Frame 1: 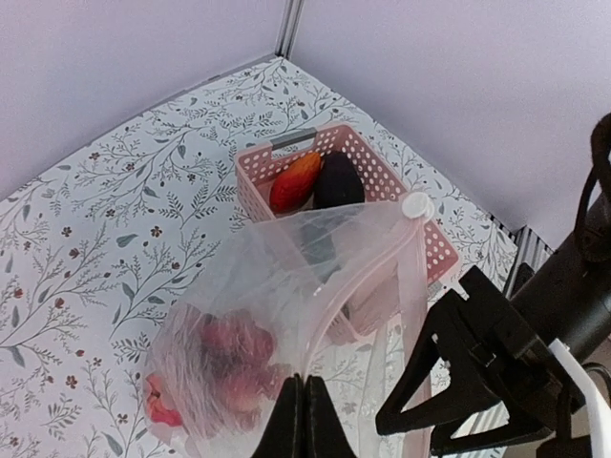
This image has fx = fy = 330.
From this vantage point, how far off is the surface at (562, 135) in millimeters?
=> ~462 mm.
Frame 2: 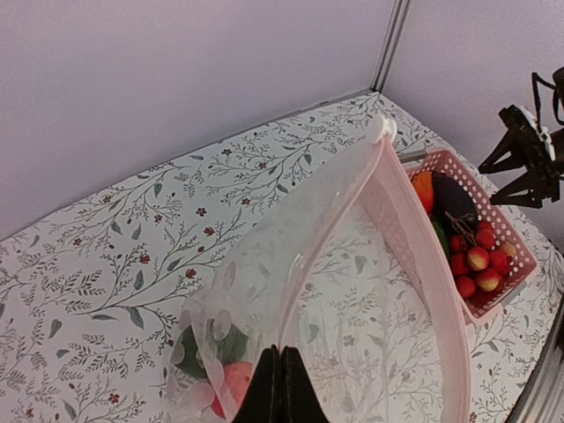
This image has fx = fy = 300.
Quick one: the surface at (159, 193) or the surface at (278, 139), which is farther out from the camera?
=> The surface at (278, 139).
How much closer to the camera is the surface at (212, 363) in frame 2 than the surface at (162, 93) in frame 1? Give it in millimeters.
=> 259 mm.
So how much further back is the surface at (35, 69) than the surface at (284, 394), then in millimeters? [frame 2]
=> ~203 mm.
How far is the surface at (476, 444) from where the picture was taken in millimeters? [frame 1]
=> ~147 mm.
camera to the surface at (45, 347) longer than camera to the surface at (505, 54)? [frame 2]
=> No.
